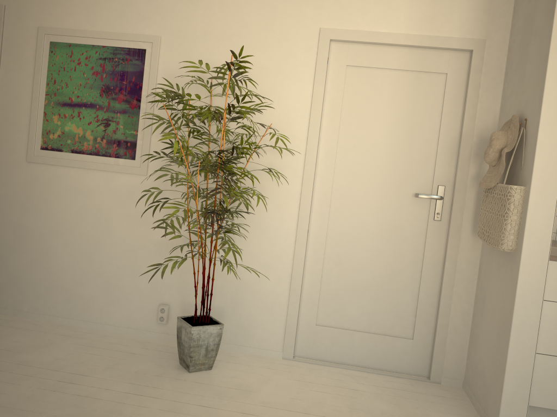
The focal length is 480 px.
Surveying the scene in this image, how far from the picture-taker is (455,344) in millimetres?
2852

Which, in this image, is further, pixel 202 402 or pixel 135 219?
pixel 135 219

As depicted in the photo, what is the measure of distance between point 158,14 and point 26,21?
890 mm

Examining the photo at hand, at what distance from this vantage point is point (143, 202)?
10.1ft

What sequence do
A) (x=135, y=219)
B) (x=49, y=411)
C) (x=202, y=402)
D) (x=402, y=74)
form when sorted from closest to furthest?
(x=49, y=411) → (x=202, y=402) → (x=402, y=74) → (x=135, y=219)

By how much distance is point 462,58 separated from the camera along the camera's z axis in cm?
282

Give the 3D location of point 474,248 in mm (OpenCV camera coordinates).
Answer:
(1144, 258, 2821)

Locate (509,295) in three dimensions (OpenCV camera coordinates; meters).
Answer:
(1.10, 0.43, 2.29)

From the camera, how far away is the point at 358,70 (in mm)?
2909

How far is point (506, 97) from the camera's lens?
8.80ft

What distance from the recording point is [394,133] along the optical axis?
289cm

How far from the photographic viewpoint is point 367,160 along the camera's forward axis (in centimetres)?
292

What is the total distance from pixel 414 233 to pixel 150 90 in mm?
1854

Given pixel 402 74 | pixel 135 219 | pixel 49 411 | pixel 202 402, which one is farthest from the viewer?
pixel 135 219

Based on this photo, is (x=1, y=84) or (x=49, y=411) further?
(x=1, y=84)

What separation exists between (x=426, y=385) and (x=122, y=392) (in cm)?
170

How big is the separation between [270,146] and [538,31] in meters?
1.44

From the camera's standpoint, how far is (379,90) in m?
2.90

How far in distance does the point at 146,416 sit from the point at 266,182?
4.79ft

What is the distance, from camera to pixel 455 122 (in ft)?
9.31

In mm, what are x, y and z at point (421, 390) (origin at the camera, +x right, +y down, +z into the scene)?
(815, 1055, 2742)

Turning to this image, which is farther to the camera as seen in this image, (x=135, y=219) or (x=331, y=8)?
(x=135, y=219)

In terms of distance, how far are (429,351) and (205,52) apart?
228 cm
